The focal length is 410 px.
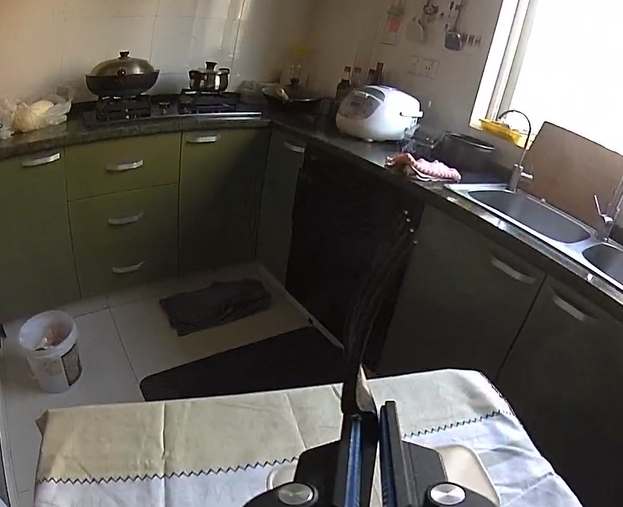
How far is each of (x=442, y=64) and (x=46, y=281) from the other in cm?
185.7

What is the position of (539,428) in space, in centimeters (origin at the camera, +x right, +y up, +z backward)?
(57.9, -43.6, -86.1)

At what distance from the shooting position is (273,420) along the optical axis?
0.437 m

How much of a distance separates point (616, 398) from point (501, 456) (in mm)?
527

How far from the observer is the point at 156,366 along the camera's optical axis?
4.636ft

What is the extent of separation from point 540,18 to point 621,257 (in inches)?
40.63

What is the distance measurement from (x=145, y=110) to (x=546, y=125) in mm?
1542

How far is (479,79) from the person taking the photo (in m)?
1.460

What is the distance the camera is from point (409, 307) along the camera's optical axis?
1214mm

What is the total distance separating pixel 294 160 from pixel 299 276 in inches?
18.71

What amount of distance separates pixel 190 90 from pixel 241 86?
1.297ft

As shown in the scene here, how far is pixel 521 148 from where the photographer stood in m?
1.358

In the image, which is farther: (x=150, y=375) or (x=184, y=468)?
(x=150, y=375)

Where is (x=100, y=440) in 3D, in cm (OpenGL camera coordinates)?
(-24.0, -19.2, -37.4)

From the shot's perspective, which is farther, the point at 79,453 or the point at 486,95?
the point at 486,95

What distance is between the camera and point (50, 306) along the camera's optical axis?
1470 mm

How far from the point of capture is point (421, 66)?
1668 mm

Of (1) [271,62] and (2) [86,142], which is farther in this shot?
(1) [271,62]

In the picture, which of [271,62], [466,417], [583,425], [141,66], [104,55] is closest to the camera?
[466,417]

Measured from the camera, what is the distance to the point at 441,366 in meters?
1.131

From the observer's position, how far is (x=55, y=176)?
4.166 ft

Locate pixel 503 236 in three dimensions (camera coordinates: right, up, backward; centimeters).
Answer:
(45.6, 5.0, -91.0)

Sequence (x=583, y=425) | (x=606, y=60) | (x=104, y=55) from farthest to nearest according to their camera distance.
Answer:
(x=104, y=55) → (x=606, y=60) → (x=583, y=425)
